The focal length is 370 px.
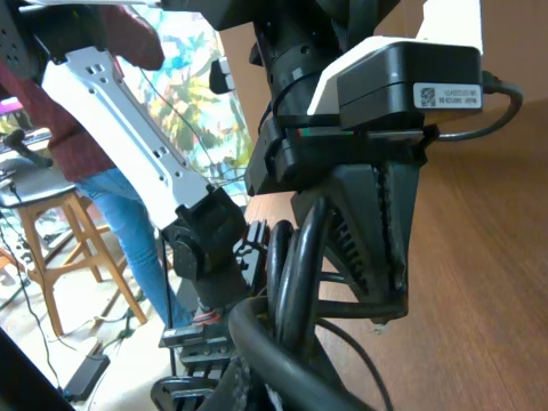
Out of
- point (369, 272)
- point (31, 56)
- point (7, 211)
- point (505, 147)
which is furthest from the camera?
point (7, 211)

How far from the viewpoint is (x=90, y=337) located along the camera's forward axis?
1829mm

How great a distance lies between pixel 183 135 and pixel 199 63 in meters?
0.515

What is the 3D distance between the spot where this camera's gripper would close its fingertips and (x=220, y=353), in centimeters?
34.4

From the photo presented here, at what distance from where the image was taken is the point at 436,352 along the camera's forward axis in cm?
36.7

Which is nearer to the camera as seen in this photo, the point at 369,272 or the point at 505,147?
the point at 369,272

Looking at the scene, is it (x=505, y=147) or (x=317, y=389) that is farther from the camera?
(x=505, y=147)

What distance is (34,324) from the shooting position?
2.037 metres

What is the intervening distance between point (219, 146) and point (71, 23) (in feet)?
7.509

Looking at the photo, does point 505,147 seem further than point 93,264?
No

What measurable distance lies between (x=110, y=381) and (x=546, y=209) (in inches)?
65.16

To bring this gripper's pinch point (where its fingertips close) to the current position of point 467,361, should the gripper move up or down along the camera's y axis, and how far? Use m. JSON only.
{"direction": "down", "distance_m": 0.116}

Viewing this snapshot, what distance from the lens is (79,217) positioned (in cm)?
170.0

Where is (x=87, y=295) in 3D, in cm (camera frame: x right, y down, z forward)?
(-106.9, 51.5, 216.0)

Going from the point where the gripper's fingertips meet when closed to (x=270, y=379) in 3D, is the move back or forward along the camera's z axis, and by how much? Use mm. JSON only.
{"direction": "back", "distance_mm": 28}

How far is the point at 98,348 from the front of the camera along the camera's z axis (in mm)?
1740

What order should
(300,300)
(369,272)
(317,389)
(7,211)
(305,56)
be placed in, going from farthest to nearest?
(7,211)
(305,56)
(369,272)
(300,300)
(317,389)

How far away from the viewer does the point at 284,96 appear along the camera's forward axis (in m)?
0.212

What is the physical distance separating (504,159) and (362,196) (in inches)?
24.15

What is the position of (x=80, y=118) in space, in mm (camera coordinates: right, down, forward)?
(-199, -90, 389)

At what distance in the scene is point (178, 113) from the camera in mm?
2550

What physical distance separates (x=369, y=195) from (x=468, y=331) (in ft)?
0.946

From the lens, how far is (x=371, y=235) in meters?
0.176

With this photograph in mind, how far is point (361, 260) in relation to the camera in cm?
19.3

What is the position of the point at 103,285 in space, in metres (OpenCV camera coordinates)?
(-0.993, 0.471, 2.195)

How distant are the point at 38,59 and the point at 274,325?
1.299 ft

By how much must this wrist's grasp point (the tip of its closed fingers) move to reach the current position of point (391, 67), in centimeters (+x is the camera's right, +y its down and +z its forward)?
(3.8, -8.3, 3.4)
